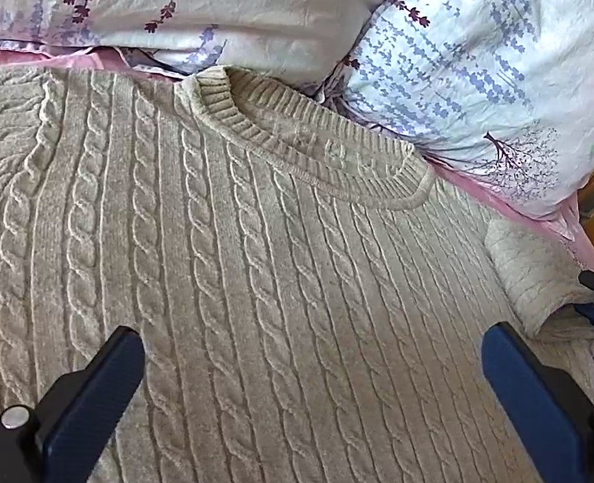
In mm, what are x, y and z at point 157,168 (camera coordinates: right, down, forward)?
(-75, -38, 208)

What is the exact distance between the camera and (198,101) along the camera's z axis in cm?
25.6

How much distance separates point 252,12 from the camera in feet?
0.760

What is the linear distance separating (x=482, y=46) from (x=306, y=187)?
0.205 m

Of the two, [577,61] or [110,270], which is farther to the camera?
[577,61]

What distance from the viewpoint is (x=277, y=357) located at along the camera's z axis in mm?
177

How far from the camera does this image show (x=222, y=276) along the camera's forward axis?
190mm

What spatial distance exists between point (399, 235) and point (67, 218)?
0.217 meters

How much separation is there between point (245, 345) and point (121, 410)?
8.4 centimetres

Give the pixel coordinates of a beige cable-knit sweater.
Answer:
(250,286)

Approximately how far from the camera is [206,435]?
0.137m

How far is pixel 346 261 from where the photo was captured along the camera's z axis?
0.242 meters

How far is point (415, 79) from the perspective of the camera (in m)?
0.308

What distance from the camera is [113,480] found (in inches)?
4.30

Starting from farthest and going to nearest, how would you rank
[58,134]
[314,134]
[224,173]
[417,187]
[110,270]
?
1. [417,187]
2. [314,134]
3. [224,173]
4. [58,134]
5. [110,270]

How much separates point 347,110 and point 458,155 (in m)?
0.123

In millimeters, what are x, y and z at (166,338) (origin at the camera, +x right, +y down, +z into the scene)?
(-52, 39, 154)

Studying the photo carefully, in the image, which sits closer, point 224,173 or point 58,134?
point 58,134
